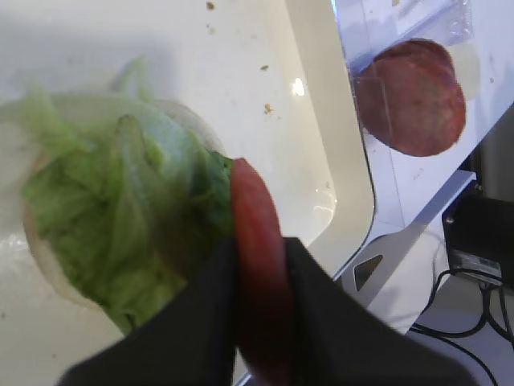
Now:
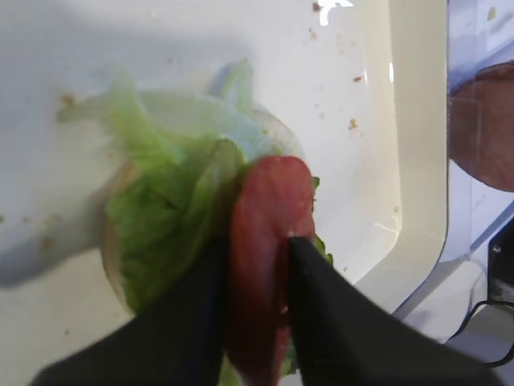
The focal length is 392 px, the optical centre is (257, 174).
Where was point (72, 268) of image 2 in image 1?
[0, 254]
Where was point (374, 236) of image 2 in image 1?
[309, 211]
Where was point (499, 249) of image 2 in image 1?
[451, 220]
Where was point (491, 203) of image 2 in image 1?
[430, 175]
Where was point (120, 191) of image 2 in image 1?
[31, 179]
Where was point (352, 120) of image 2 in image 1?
[267, 105]
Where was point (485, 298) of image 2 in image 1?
[447, 268]
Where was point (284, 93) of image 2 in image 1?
[192, 84]
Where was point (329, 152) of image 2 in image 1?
[248, 135]
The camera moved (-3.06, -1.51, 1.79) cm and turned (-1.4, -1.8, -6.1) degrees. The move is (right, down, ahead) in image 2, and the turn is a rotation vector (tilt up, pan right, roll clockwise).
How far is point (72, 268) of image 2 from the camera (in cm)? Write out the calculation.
Same point in image 1: (0, 254)
Lens distortion: small
Corrected for the turn = (0, 254) rotated by (1.4, 1.8, 6.1) degrees = (12, 216)
Disparity in x = 12 - 72 = -60 px
Pixels from centre = 12 - 257 = -245 px
Depth = (focal length · move right - pixels from centre · move ahead) / disparity = (392 · (-3.06) - (-245) · 1.79) / (-60) = (-1199.52 - (-438.55)) / (-60) = -760.97 / (-60) = 12.7 cm
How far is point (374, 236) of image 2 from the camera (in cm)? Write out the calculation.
Same point in image 1: (309, 211)
Lens distortion: small
Corrected for the turn = (309, 211) rotated by (1.4, 1.8, 6.1) degrees = (318, 207)
Disparity in x = 318 - 374 = -56 px
Pixels from centre = 318 - 257 = 61 px
Depth = (focal length · move right - pixels from centre · move ahead) / disparity = (392 · (-3.06) - 61 · 1.79) / (-56) = (-1199.52 - 109.19) / (-56) = -1308.71 / (-56) = 23.4 cm
